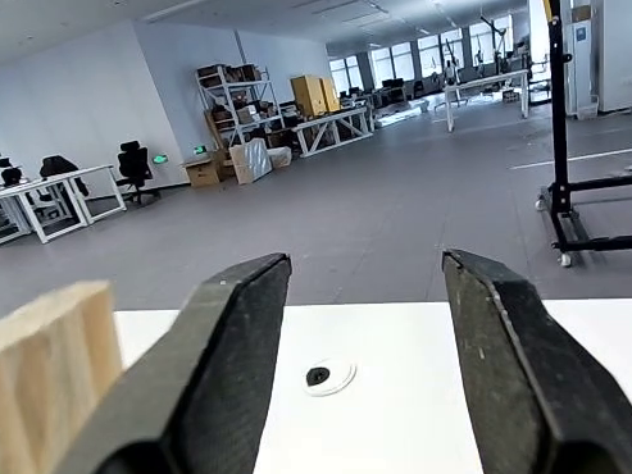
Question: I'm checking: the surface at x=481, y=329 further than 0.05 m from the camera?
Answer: yep

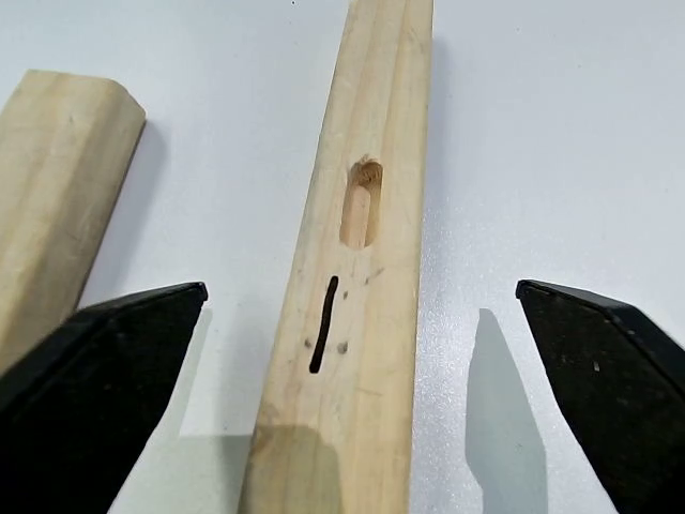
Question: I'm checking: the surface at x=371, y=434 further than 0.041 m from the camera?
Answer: yep

